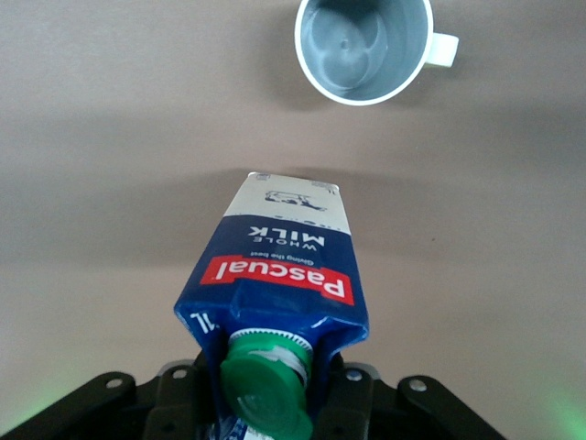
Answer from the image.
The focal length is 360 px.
Question: Find the distance between the point at (x=247, y=110) and the camera.
Answer: ~0.323 m

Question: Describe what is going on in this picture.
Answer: A black gripper at the bottom of the view is at a blue and white Pascual whole milk carton with a green cap. Beyond the carton, a white mug sits on a plain, light surface. The top of the mug is cut off by the edge of the photo.

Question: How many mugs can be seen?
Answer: There is one mug.

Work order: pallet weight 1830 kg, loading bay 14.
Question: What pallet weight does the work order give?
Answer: 1830 kg

